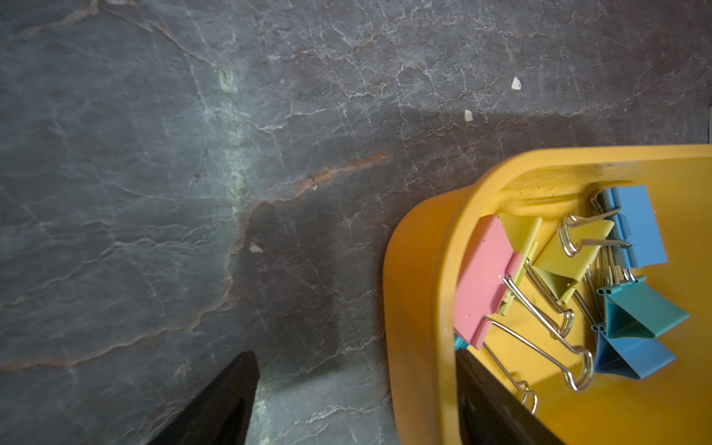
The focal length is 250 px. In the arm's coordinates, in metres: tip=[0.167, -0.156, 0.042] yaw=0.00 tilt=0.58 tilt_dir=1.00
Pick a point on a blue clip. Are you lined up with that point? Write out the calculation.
Blue clip: pixel (629, 357)
Spot straight below the gripper: (330, 324)
Gap right in the picture ≈ 0.200 m
Gap up in the picture ≈ -0.036 m
Picture right, in the arm's axes = (cos(yaw), sin(yaw)) = (cos(0.00), sin(0.00)) = (1.000, 0.000)
Picture up, in the arm's axes = (-sin(yaw), cos(yaw)) = (0.000, 1.000)
Move = gap right · picture right + gap up · picture up = 0.200 · (1.000, 0.000) + (-0.036) · (0.000, 1.000) = (0.200, -0.036) m
Target = tip + move = (0.167, -0.156) + (0.200, -0.036) = (0.367, -0.192) m
Length of the move = √(0.200² + (-0.036)²) = 0.203 m
Lined up (within 0.02 m)? 0.203 ≥ 0.02, so no
